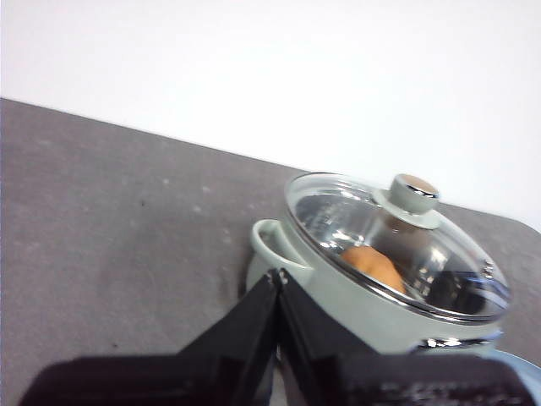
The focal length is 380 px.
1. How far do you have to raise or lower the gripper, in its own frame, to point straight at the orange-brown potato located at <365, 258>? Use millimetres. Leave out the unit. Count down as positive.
122
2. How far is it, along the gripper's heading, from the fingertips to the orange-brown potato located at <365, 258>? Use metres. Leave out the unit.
0.241
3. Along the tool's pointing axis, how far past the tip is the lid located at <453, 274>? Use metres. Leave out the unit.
0.259
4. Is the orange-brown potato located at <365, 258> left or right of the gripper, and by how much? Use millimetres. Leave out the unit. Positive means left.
-93
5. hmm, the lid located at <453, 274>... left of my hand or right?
right
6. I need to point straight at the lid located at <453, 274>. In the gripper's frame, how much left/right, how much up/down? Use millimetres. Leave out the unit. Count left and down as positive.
[-196, 152]
